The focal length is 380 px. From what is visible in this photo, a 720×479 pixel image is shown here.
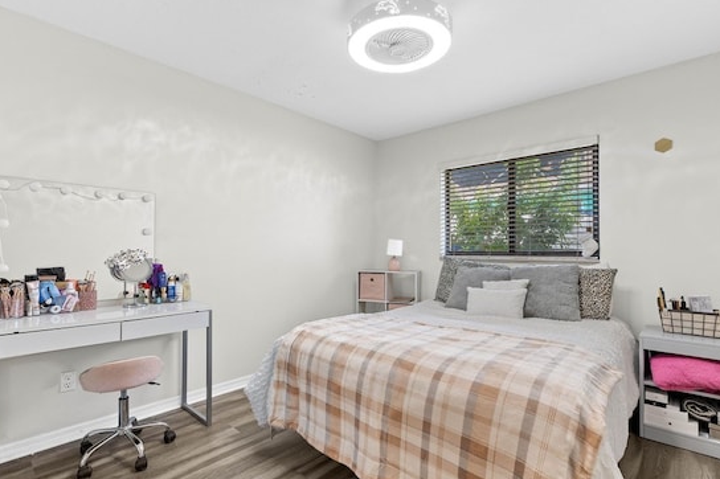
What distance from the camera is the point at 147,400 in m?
2.67

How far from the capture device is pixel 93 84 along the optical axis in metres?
2.47

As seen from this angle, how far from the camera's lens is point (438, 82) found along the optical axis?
10.2ft

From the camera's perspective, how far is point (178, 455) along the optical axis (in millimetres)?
2133

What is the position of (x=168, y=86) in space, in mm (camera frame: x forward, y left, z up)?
(2836, 1428, 1135)

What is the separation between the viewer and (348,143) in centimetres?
435

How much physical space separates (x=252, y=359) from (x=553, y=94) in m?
3.47

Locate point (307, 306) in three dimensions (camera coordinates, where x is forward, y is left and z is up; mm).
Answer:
(3846, 537, -683)

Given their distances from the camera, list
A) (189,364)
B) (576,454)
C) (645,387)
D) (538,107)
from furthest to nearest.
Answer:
(538,107) > (189,364) > (645,387) > (576,454)

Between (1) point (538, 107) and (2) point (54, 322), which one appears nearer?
(2) point (54, 322)

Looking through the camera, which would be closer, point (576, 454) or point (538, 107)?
point (576, 454)

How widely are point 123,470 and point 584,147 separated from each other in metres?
3.93

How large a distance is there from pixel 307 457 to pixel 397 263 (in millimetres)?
2382

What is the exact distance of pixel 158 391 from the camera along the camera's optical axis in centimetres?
273

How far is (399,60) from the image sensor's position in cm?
231

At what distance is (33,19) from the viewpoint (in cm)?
226

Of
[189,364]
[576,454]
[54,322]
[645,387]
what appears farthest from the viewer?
[189,364]

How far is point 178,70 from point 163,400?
97.5 inches

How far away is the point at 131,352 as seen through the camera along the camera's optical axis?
2.60 metres

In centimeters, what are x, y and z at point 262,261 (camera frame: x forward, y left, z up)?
(343, 89, -20)

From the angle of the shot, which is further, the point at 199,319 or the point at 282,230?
the point at 282,230

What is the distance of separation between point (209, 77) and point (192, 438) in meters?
2.63

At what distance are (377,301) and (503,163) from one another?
1.84 metres
